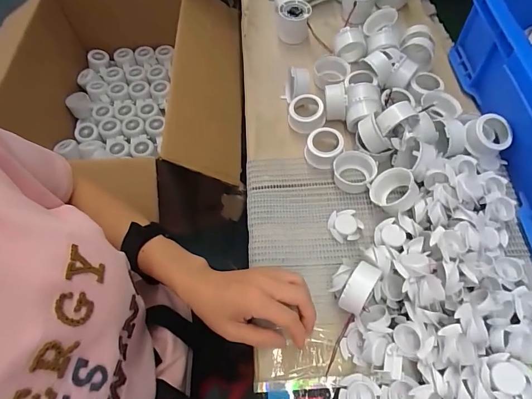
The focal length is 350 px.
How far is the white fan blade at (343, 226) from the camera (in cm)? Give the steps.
Endpoints: (327, 226), (364, 226)
Actual size ≈ 4.5 cm
Size in the image = 364 - 327 = 37 px
Depth = focal length * actual size / size in the image = 350 * 4.5 / 37 = 42.6 cm
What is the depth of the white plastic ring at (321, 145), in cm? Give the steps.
Endpoints: (324, 127), (324, 169)
Actual size ≈ 5.7 cm
Size in the image = 169 - 127 = 42 px
Depth = focal length * actual size / size in the image = 350 * 5.7 / 42 = 47.5 cm
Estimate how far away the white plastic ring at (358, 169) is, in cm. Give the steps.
Endpoints: (332, 170), (377, 170)
Actual size ≈ 5.9 cm
Size in the image = 377 - 332 = 45 px
Depth = focal length * actual size / size in the image = 350 * 5.9 / 45 = 45.9 cm
